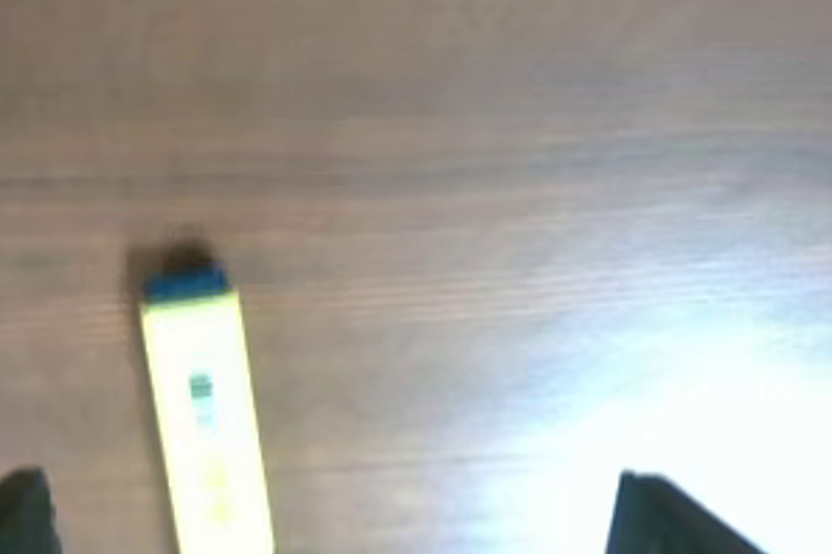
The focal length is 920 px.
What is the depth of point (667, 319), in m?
0.26
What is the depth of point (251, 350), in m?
0.26
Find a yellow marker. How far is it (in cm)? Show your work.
Pixel: (195, 341)
Edges: (169, 482), (263, 468)
Apparent size = √((263 - 169)² + (482 - 468)²) = 95 px
Actual size ≈ 2.6 cm
Distance from the camera = focal length · actual size / apparent size = 920 · 2.6 / 95 = 25.2 cm
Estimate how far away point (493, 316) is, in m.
0.26
